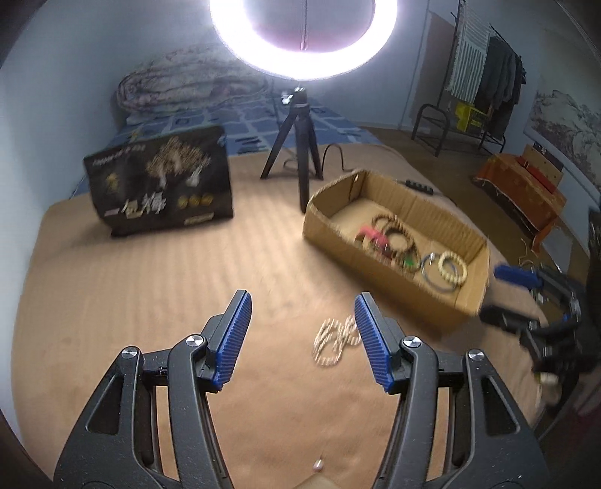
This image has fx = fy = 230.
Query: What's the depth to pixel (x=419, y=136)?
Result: 177.1cm
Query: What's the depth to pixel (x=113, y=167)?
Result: 24.1cm
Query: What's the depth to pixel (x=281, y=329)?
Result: 24.0cm
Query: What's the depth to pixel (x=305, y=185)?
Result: 37.5cm
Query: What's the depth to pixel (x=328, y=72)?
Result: 27.6cm
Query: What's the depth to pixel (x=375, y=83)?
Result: 152.8cm
